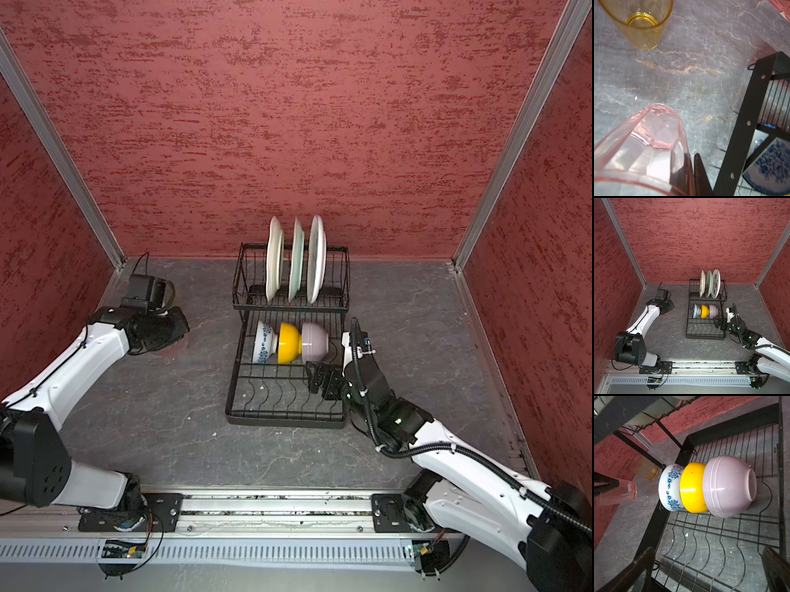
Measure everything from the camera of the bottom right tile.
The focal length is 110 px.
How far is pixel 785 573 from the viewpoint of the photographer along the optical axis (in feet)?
0.196

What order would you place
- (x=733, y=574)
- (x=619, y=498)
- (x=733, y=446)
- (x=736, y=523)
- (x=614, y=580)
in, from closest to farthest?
(x=614, y=580) < (x=733, y=574) < (x=736, y=523) < (x=733, y=446) < (x=619, y=498)

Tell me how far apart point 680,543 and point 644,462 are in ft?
1.167

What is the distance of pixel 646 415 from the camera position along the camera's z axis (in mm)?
176

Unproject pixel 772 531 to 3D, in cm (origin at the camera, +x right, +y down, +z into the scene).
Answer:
(15.1, 6.6, 18.8)

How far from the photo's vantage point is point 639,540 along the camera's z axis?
0.421 metres

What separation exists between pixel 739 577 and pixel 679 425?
0.668 metres

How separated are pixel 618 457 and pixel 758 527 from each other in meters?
0.788

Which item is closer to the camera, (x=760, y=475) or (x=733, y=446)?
(x=760, y=475)

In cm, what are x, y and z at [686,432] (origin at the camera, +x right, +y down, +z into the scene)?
(-2.4, -29.1, 56.1)

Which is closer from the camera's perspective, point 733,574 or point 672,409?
point 672,409

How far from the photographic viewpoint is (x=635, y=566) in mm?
81

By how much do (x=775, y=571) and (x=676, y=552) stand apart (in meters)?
0.268

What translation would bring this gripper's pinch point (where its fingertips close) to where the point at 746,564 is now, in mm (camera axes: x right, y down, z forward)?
(89, 74, 100)

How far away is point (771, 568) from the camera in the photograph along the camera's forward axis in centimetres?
7.2

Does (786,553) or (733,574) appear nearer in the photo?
(786,553)

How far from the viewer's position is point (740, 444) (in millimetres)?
316

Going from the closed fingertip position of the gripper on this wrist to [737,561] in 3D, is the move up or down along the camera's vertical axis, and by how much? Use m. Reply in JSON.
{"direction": "down", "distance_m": 0.074}

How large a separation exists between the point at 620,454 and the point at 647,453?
0.544 metres

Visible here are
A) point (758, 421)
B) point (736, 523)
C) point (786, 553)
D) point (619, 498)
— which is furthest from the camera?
point (619, 498)

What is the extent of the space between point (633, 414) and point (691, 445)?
0.316 metres

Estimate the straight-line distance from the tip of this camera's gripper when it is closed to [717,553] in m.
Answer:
0.162

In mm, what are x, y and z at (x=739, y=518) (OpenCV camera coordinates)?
(104, 51, 231)

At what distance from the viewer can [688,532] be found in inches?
11.93

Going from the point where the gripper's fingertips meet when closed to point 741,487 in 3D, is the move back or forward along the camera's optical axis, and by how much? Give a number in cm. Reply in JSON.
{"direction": "forward", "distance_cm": 6.5}

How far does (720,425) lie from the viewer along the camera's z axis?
0.308 meters

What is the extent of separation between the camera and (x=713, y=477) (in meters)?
0.169
